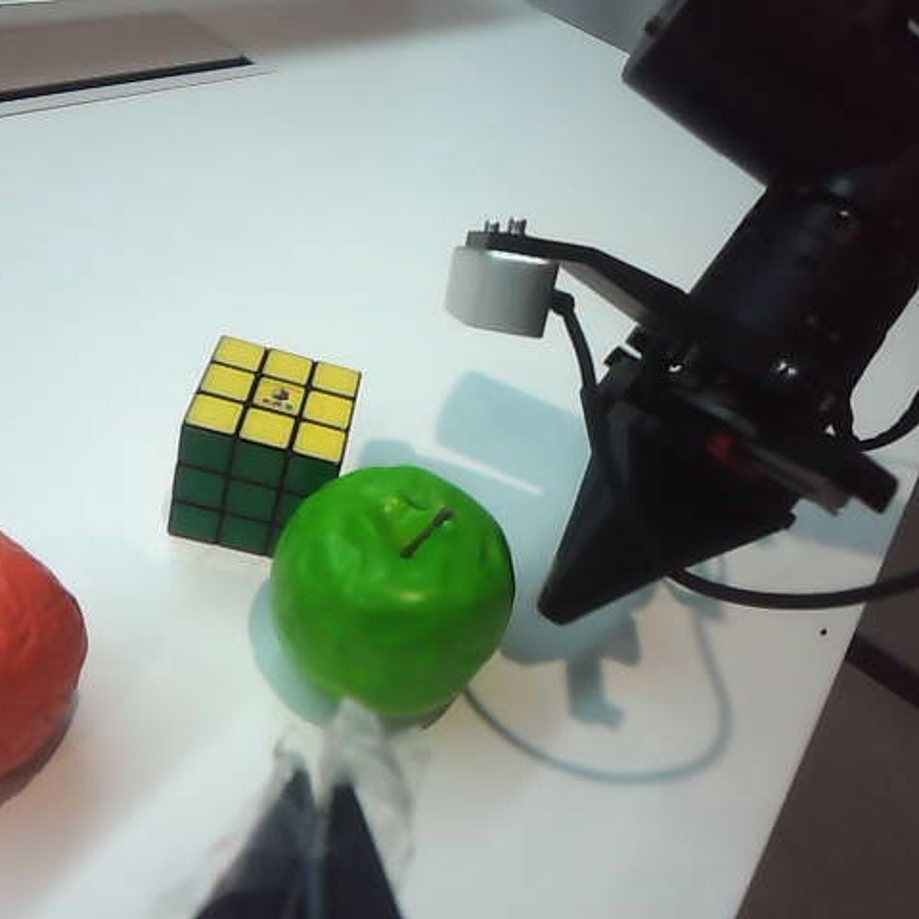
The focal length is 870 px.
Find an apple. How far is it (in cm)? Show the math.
Position in the image: (391, 575)
Endpoints: (281, 534), (499, 643)
Size in the image = √((499 - 281)² + (643 - 534)²) = 244 px
Physical size ≈ 7.6 cm
Distance = focal length × physical size / size in the image = 870 × 7.6 / 244 = 27.1 cm
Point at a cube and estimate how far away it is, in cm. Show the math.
Position in the image: (267, 420)
Endpoints: (236, 548), (285, 351)
Size in the image = √((285 - 236)² + (548 - 351)²) = 203 px
Physical size ≈ 7.8 cm
Distance = focal length × physical size / size in the image = 870 × 7.8 / 203 = 33.4 cm
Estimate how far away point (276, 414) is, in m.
0.31
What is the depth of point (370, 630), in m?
0.25
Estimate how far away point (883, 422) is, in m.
0.55
